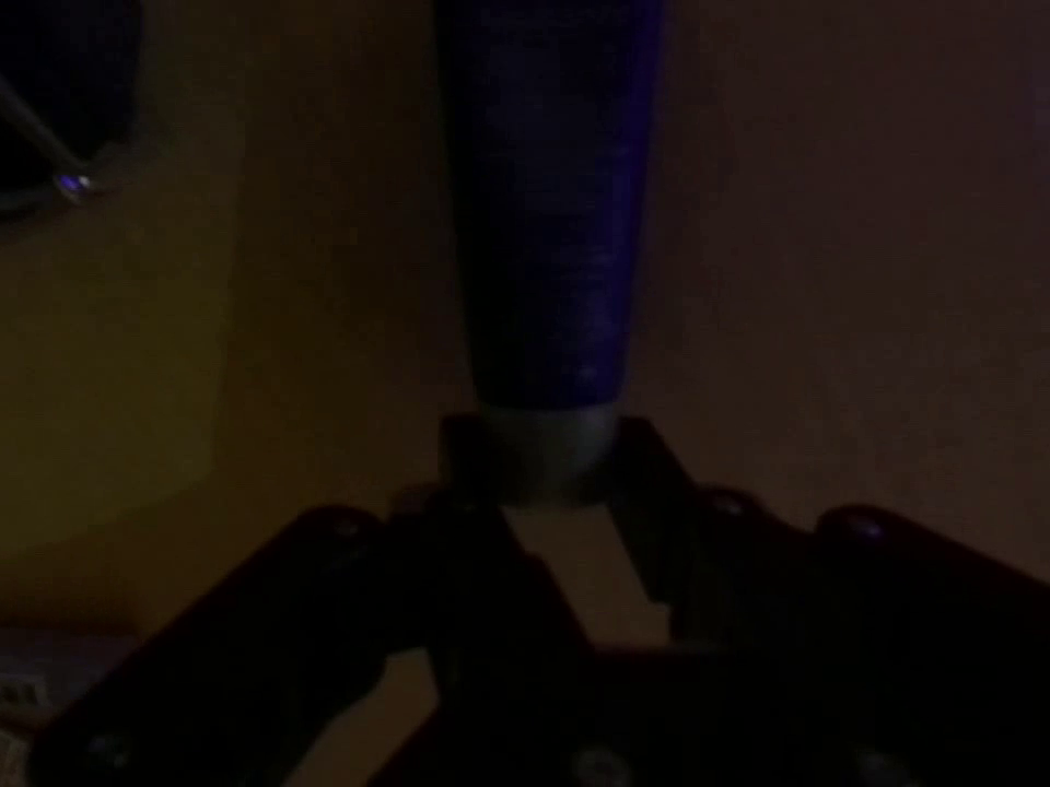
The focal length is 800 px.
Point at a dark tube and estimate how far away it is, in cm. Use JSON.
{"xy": [546, 58], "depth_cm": 13.6}
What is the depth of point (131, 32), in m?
0.161
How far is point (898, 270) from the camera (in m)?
0.194
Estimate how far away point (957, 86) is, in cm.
18.1
